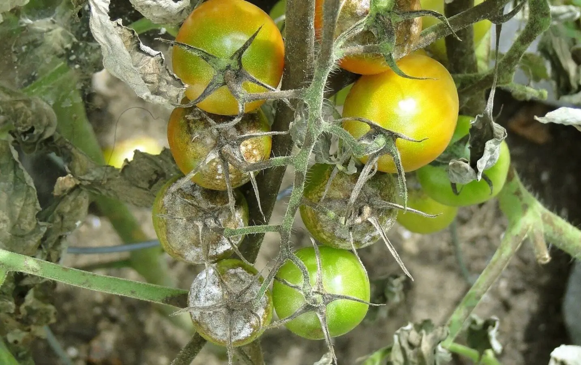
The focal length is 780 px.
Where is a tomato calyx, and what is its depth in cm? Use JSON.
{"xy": [226, 74], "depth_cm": 29.0}
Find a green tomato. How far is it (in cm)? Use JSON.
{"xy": [333, 283], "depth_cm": 35.9}
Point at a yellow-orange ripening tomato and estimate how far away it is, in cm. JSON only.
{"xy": [406, 110], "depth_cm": 33.1}
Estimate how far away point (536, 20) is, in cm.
33.9
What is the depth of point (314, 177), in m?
0.359
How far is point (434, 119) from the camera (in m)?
0.335
